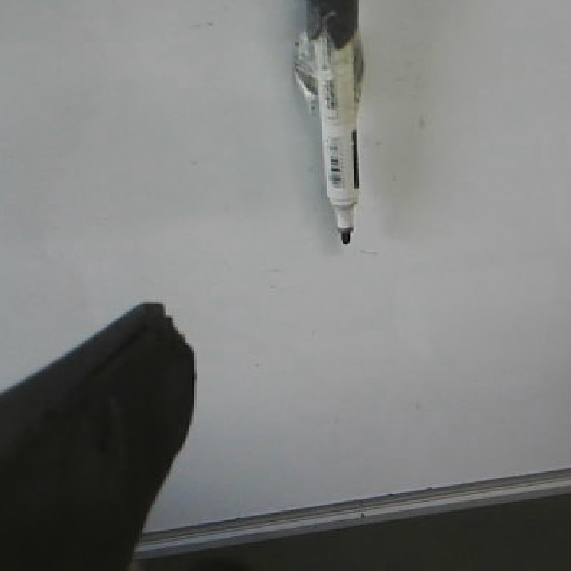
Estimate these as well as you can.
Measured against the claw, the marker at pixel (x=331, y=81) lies left.
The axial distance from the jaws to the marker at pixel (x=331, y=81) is 18 cm.
